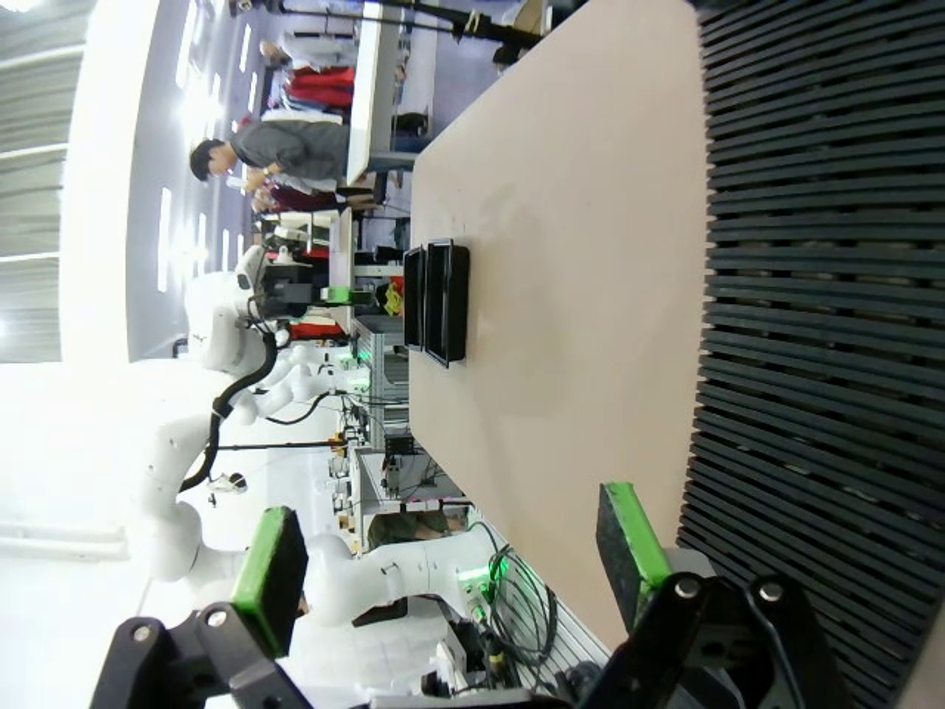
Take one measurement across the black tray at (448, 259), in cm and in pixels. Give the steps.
Physical span: about 19.4 cm
Opposite edges: (443, 365), (448, 240)
Span in the image = sqrt((448 - 443)^2 + (365 - 240)^2) = 125 px
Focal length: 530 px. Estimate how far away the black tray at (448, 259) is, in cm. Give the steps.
Distance = focal length * physical span / span in the image = 530 * 19.4 / 125 = 82.3 cm
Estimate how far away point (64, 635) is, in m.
2.721
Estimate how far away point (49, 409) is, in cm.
350.4
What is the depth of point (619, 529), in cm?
12.4
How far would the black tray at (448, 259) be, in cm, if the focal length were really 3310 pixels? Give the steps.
Distance = focal length * physical span / span in the image = 3310 * 19.4 / 125 = 513.7 cm
